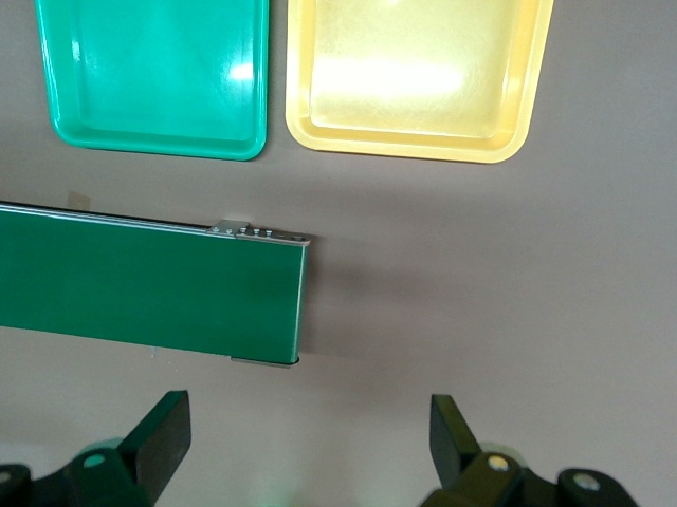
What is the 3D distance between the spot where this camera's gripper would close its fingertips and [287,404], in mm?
460

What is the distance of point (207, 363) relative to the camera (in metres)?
0.581

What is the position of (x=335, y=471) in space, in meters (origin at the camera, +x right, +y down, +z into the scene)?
(-0.008, 0.331, 0.622)

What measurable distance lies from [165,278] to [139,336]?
8.6 cm

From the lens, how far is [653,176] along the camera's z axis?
0.467 metres

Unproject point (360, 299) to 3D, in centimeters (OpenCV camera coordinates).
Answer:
(2.5, 5.8, 53.5)

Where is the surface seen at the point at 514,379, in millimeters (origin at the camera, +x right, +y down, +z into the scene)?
(237, 170, 555)

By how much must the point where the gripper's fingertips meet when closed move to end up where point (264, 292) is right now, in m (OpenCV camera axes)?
(-0.077, -0.018, 0.307)

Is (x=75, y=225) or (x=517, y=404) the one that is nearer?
(x=75, y=225)

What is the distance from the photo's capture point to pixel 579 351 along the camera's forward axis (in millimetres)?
536

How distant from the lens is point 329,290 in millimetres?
534

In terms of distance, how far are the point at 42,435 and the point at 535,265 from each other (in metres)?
0.776

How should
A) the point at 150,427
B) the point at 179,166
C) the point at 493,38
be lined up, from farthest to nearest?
the point at 179,166
the point at 493,38
the point at 150,427

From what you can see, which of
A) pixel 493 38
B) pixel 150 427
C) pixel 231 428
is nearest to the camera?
pixel 150 427

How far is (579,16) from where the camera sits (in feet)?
1.393

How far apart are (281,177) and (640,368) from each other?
0.530 meters

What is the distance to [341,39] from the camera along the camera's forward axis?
44.7 cm

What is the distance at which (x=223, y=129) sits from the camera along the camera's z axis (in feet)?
1.579

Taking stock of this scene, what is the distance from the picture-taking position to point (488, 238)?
1.642 feet

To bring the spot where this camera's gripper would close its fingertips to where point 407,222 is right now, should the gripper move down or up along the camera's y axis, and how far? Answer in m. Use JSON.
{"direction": "up", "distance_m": 0.100}

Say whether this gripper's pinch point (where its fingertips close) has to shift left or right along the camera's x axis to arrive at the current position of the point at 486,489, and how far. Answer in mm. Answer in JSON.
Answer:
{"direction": "right", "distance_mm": 45}

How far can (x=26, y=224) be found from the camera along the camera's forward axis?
1.508 feet

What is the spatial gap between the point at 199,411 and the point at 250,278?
0.892 feet

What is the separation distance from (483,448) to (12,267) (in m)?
0.661

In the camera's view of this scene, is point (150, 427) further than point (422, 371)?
No

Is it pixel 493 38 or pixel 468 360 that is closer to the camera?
pixel 493 38

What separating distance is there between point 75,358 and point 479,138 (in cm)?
63.1
